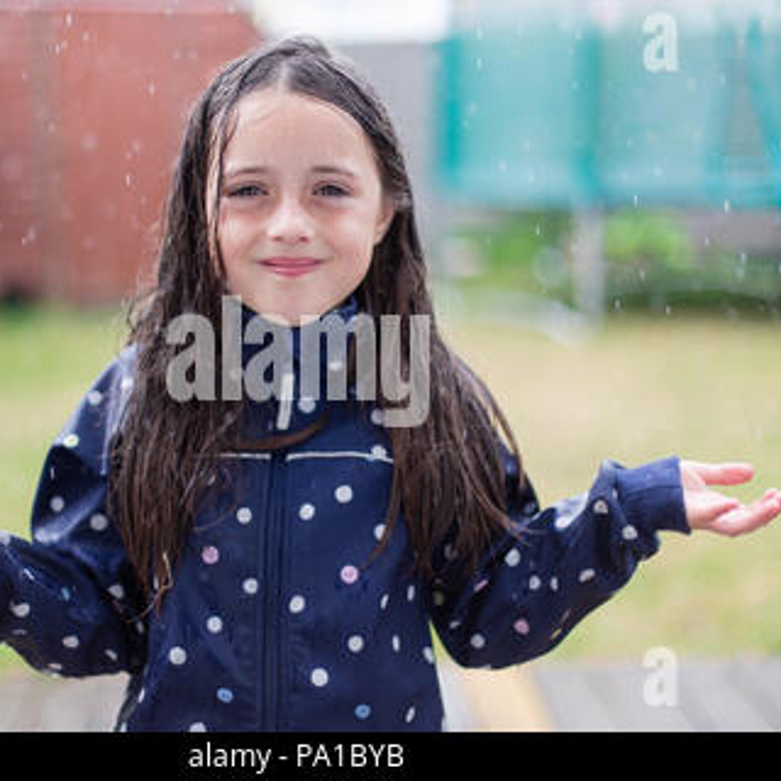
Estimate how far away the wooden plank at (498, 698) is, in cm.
258.1
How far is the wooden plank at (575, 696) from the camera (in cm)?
257.2
